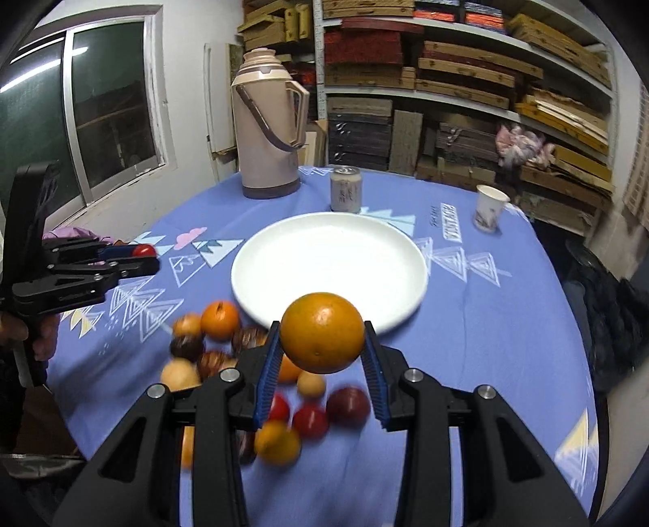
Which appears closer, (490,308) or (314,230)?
(490,308)

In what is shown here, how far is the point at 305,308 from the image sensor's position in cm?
10.2

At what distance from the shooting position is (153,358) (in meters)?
0.24

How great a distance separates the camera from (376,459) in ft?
0.52

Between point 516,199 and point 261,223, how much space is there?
138.2 centimetres

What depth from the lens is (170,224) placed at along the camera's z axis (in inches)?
19.71

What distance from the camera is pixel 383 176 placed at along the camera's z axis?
688 mm

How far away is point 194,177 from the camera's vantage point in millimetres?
1396

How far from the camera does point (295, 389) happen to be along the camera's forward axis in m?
0.22

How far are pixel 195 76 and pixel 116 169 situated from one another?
74.9 cm

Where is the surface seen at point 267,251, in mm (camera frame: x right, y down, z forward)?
(-82, -24, 378)

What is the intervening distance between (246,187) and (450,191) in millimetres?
555

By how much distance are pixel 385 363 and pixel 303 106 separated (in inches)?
22.39

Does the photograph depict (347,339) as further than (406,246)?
No

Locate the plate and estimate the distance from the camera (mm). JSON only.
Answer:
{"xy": [328, 266], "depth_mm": 358}

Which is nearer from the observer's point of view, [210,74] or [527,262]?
[527,262]

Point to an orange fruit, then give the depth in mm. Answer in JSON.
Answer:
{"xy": [322, 332], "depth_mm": 95}

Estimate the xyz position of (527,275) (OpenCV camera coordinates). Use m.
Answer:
(0.363, 0.014, 0.325)

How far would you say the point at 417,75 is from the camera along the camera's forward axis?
0.98 metres
